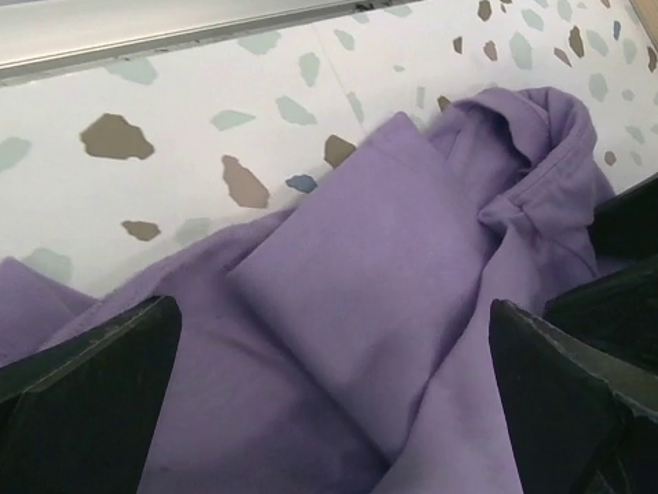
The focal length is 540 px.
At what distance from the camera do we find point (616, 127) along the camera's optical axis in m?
0.28

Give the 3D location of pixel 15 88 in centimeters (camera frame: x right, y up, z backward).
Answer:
(-8.8, 4.5, -15.3)

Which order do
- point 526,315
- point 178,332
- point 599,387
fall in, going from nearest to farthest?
point 599,387 → point 526,315 → point 178,332

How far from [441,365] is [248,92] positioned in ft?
0.37

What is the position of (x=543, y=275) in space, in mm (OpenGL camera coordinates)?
(84, -11, -206)

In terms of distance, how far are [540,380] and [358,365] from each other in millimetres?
68

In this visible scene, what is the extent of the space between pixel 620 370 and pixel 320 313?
0.09m

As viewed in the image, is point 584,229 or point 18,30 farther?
point 584,229

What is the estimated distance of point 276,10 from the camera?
21.0 centimetres

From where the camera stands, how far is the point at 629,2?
1.056 ft

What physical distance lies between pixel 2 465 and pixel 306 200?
4.39 inches

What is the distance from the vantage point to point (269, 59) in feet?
0.63

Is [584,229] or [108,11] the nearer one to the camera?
[108,11]

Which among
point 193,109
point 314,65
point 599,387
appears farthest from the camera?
point 314,65

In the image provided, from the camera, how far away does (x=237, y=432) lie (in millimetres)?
153

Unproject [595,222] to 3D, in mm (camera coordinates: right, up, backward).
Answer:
(117, 11, -228)

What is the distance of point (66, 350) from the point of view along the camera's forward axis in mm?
105

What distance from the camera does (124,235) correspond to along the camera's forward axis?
0.518ft

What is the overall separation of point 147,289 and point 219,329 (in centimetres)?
2.3

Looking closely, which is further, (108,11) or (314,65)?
(314,65)

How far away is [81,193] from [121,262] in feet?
0.07

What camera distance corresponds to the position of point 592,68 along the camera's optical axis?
28.5 centimetres

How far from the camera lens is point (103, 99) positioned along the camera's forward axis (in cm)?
16.4
